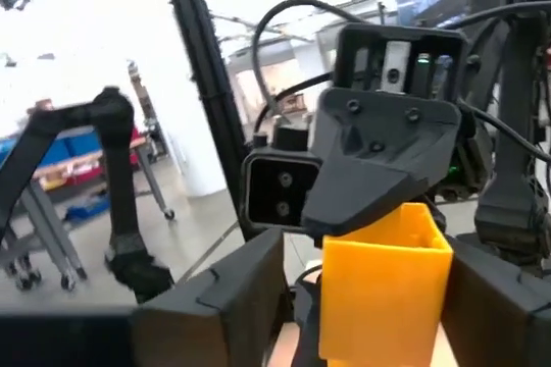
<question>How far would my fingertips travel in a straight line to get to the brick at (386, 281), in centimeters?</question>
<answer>Estimated at 2.6 cm.</answer>
